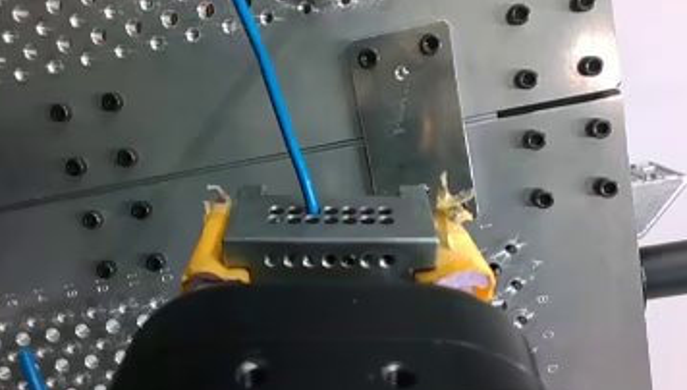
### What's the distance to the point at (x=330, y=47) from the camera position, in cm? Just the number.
31.6

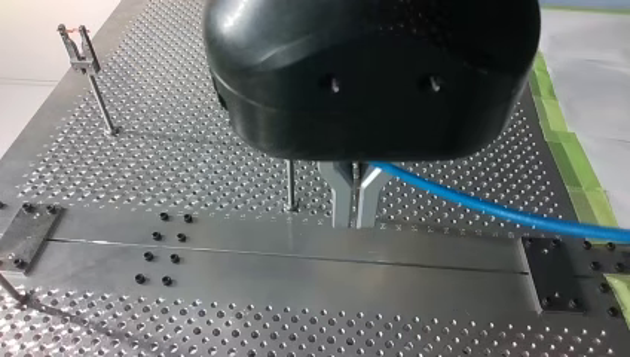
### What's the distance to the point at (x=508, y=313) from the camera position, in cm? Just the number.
50.0

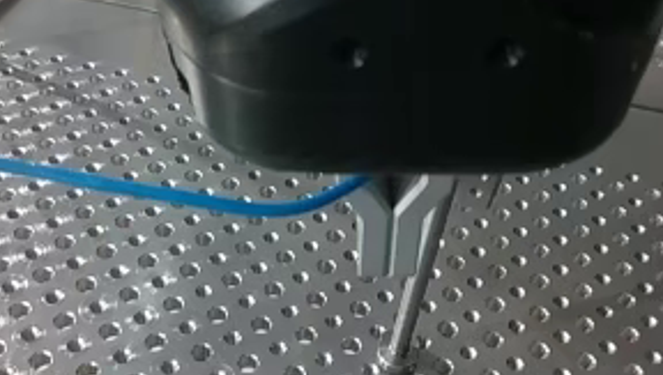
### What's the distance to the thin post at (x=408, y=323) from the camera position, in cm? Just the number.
27.0

